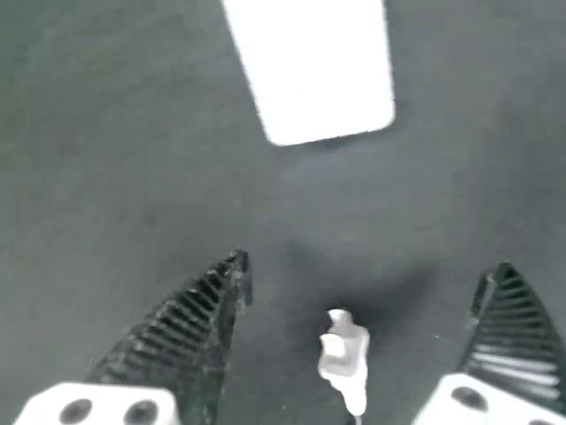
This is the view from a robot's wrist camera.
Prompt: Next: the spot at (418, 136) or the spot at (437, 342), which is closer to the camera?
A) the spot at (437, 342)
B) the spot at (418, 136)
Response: B) the spot at (418, 136)

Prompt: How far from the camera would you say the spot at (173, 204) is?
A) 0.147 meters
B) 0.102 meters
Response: A) 0.147 meters

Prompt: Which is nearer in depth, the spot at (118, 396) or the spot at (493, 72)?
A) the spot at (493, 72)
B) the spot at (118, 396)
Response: B) the spot at (118, 396)

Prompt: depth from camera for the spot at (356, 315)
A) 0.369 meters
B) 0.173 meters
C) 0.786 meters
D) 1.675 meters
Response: B) 0.173 meters

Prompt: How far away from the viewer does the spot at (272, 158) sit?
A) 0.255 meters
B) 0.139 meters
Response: B) 0.139 meters

